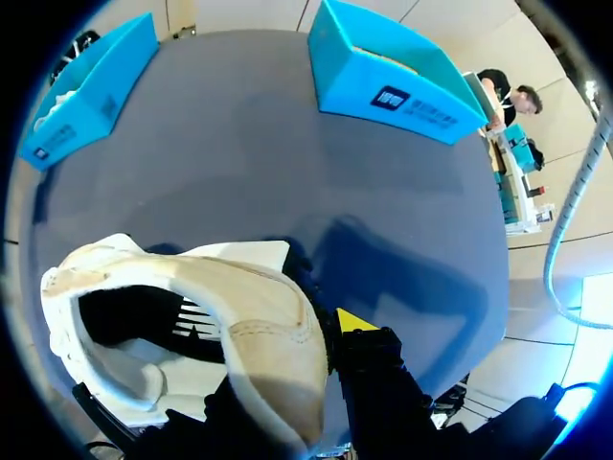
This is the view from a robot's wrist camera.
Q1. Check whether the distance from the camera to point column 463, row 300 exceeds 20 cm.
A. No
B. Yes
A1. B

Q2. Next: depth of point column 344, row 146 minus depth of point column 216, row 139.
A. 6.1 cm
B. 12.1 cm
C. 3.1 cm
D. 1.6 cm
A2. A

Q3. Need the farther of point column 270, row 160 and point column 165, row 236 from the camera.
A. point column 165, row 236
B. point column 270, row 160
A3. B

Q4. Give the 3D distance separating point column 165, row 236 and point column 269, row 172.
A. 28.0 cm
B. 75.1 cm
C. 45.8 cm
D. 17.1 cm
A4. D

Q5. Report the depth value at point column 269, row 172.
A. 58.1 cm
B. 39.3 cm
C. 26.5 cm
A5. C

